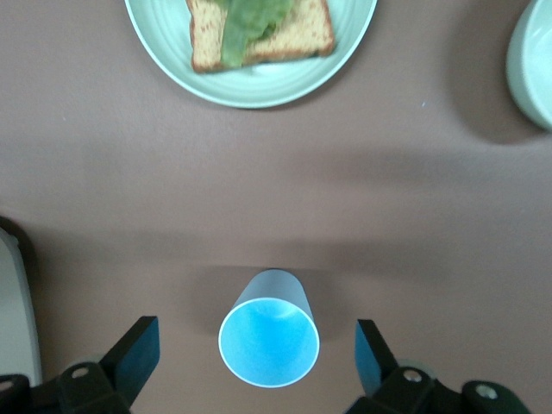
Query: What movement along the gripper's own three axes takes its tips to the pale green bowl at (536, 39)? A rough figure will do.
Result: 211 mm to the right / 187 mm up / 112 mm forward
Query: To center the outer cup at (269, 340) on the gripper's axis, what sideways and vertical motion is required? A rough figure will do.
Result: 1 mm to the right / 72 mm down
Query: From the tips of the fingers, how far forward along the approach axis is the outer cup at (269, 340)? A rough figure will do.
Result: 142 mm
